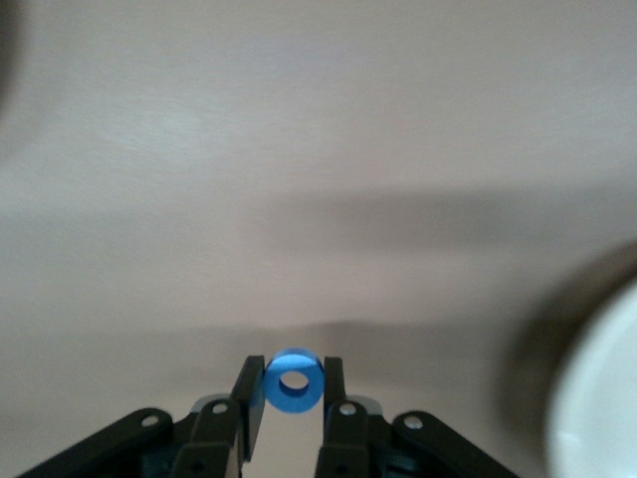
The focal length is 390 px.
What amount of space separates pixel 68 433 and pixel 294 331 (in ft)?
0.51

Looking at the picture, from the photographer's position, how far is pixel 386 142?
19.1 cm

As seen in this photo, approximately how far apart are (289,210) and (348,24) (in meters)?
0.09

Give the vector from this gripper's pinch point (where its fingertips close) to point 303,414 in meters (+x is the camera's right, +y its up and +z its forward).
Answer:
(0.000, -0.040, 0.056)

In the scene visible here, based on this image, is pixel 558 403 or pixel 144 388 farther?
pixel 144 388

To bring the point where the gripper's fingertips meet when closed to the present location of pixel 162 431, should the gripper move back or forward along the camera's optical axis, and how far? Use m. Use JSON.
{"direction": "back", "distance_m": 0.057}

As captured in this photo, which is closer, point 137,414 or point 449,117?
point 137,414

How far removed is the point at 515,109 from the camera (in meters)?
0.18

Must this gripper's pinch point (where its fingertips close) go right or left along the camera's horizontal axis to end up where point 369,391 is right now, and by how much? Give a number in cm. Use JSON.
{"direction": "right", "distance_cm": 3.8}

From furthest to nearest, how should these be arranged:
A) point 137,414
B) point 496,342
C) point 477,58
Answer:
point 496,342, point 477,58, point 137,414

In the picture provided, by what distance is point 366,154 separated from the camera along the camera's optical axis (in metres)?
0.19

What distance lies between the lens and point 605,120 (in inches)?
7.21

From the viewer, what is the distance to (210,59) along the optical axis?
0.618ft

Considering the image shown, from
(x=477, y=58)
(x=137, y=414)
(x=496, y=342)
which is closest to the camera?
(x=137, y=414)

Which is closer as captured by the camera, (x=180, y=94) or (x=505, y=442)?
(x=180, y=94)

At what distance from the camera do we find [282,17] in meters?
0.18

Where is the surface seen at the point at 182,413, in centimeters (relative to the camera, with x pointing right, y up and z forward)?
(-8.1, -10.1, 22.4)

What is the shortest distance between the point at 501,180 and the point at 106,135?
0.20m

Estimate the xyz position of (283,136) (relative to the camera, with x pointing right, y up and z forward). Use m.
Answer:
(-0.019, 0.052, 0.193)

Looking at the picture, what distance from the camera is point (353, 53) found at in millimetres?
184

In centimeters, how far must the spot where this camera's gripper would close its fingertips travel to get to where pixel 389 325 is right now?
6.6

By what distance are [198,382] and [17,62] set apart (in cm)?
19.3

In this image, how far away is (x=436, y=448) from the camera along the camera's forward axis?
3.87 inches

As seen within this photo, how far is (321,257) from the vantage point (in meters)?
0.20

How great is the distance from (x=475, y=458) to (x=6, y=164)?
25.1cm

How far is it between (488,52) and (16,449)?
1.137 feet

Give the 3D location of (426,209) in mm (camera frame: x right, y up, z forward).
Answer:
(53, 16, 196)
